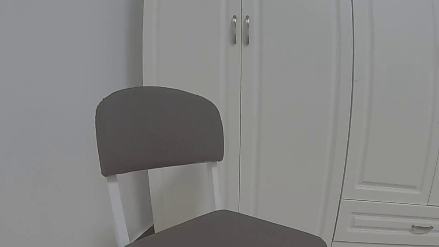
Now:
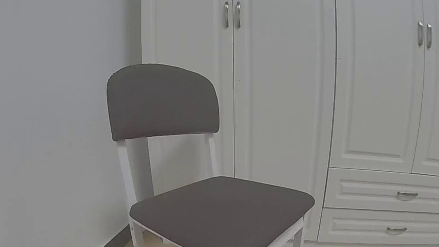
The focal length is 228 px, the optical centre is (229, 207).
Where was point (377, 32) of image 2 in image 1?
[398, 53]
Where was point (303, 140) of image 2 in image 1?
[314, 169]
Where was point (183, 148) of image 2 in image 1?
[184, 175]
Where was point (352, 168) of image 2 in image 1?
[366, 200]
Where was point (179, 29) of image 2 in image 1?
[183, 45]
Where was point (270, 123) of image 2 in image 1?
[279, 150]
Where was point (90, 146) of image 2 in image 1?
[86, 168]
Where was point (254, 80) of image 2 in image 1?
[264, 103]
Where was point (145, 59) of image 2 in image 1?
[145, 77]
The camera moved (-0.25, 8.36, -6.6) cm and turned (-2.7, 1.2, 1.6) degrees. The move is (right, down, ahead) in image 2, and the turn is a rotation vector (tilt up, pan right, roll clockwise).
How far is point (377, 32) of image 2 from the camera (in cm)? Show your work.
Match in image 1: (398, 53)
Lens distortion: too large to triangulate
Estimated depth ~ 65.4 cm
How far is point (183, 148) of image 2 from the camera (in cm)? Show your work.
Match in image 1: (184, 175)
Lens distortion: small
Without the rotation = (184, 175) rotated by (2.7, -1.2, -1.6) degrees = (178, 165)
Shift in y = 165 - 148 = 17 px
Pixels from centre = 165 - 207 = -42 px
Depth = (focal length * move down - pixels from centre * move ahead) / shift = (228 * 8.36 - (-42) * (-6.6)) / 17 = (1906.08 - 277.2) / 17 = 1628.88 / 17 = 95.8 cm
